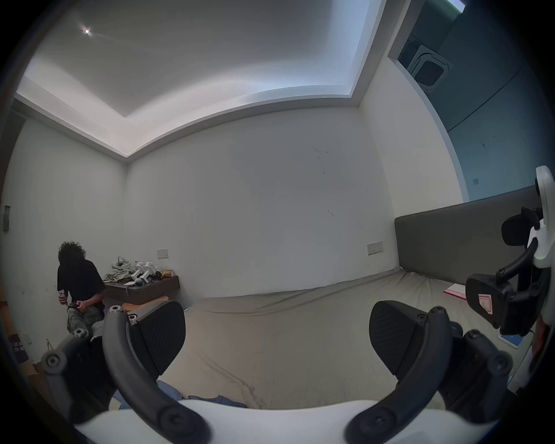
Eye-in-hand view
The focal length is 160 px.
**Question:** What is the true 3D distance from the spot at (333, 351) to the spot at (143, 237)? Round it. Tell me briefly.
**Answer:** The 3D distance between the spot at (333, 351) and the spot at (143, 237) comes to 218 cm.

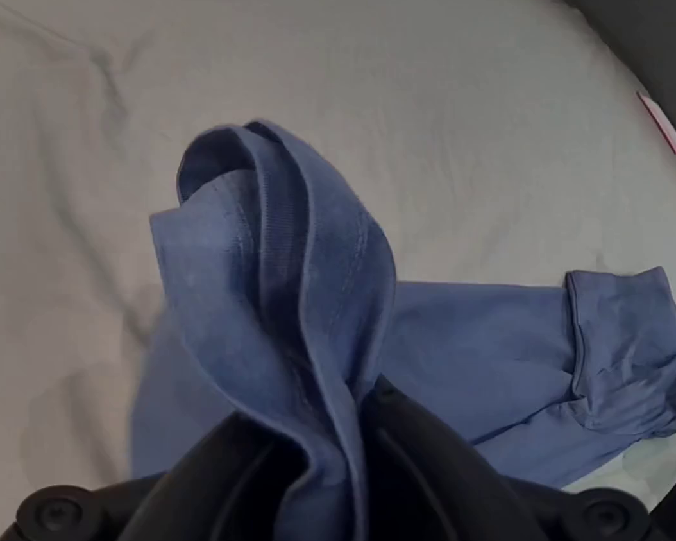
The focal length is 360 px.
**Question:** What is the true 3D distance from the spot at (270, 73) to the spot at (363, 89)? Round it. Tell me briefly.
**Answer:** The 3D distance between the spot at (270, 73) and the spot at (363, 89) comes to 9 cm.

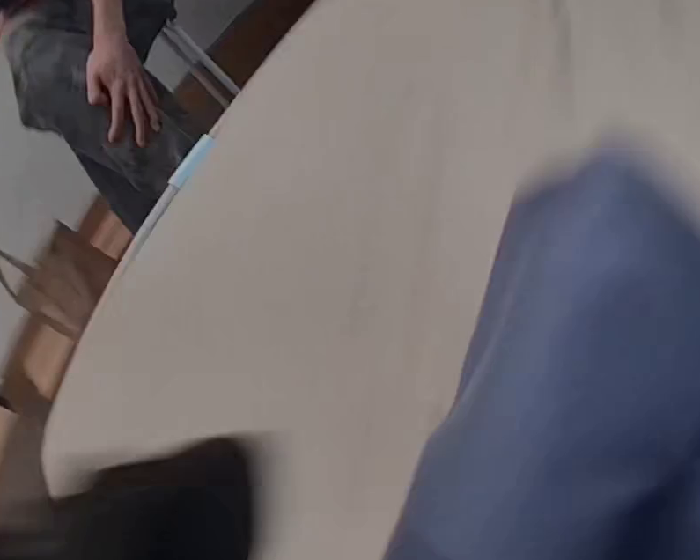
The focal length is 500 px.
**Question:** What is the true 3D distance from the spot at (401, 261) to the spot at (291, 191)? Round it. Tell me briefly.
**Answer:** The 3D distance between the spot at (401, 261) and the spot at (291, 191) comes to 10 cm.

